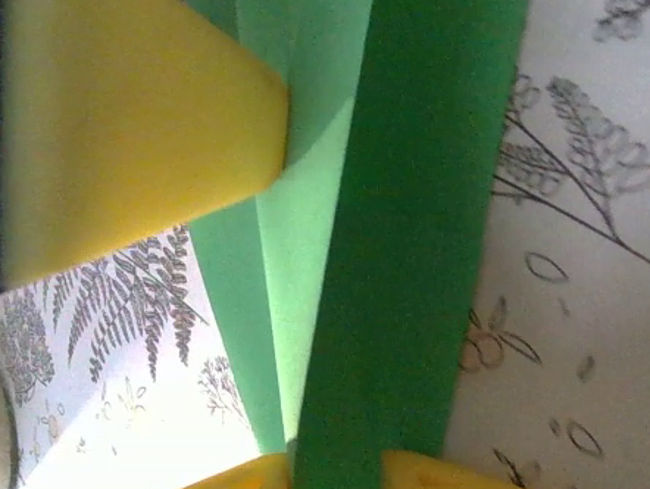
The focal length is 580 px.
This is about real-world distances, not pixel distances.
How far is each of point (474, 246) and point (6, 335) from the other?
0.850ft

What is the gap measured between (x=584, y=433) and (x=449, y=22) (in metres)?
0.059

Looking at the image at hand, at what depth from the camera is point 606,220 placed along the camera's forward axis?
7.4 cm

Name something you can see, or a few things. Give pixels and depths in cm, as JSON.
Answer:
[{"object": "paper plane", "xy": [424, 202], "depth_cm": 8.5}]

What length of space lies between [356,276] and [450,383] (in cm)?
2.2

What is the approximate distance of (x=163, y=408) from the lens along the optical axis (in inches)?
6.34

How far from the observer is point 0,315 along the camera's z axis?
0.278 meters

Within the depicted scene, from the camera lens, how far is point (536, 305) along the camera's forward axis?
0.265 feet

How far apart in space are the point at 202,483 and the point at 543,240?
0.190 feet

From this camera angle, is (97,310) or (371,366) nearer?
(371,366)

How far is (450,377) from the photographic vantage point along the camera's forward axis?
0.089 meters

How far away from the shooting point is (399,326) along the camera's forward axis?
0.290 feet

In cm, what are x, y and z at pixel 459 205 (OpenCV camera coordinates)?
(2.0, -0.6, 8.5)

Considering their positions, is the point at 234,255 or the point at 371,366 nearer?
the point at 371,366

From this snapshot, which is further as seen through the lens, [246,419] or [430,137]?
[246,419]

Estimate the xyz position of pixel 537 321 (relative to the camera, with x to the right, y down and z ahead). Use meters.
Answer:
(0.030, 0.011, 0.081)

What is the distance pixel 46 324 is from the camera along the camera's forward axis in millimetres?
230

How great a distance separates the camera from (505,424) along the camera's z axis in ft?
0.277
